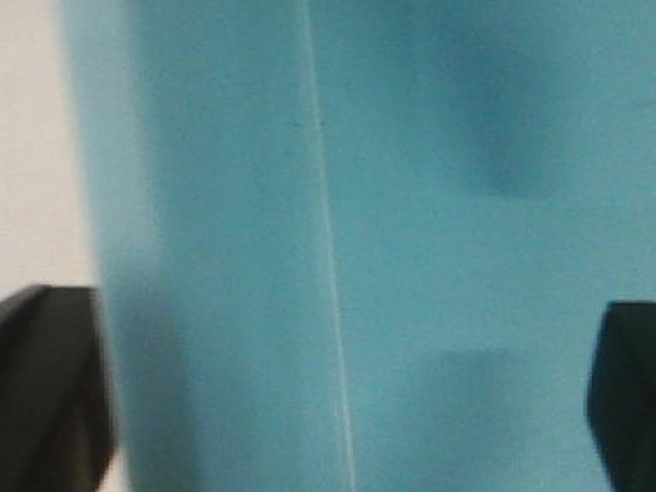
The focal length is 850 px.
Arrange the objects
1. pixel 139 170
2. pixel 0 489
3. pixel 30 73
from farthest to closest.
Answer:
1. pixel 30 73
2. pixel 139 170
3. pixel 0 489

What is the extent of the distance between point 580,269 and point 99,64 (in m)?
0.103

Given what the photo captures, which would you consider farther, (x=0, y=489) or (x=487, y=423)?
(x=487, y=423)

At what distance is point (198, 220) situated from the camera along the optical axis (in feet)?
0.457

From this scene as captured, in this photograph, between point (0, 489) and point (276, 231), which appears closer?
point (0, 489)

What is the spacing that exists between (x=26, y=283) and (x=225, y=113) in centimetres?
6.6

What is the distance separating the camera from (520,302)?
172mm

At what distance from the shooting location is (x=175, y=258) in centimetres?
14.1

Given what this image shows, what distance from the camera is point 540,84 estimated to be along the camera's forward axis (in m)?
0.163

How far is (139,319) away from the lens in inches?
3.59

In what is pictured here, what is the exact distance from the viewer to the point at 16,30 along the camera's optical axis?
166mm

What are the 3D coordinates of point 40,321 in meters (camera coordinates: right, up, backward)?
(-0.033, -0.009, -0.102)

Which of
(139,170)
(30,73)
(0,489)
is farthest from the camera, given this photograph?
(30,73)

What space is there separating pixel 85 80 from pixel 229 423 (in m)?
0.071

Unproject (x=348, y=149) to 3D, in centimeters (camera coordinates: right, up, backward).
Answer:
(0.4, 1.9, -16.5)

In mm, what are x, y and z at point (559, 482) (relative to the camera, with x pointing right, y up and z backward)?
(49, -49, -183)

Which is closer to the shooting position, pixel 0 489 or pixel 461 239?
pixel 0 489

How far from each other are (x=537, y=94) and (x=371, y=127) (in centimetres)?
3.3

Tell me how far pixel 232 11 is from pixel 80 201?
0.058m

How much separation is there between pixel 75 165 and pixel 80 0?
3.3 cm

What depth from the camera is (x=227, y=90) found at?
140 mm

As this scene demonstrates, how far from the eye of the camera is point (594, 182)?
0.545 feet

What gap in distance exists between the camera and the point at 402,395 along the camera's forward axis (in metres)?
0.179
